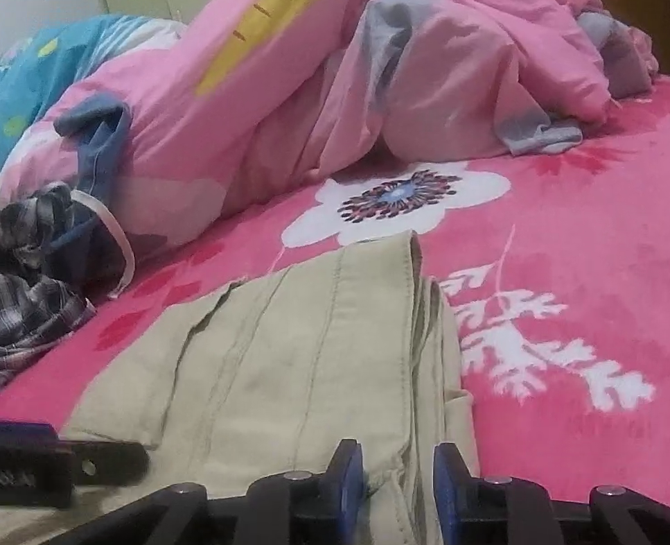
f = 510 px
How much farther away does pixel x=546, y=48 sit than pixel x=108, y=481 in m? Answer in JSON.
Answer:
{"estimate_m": 0.388}
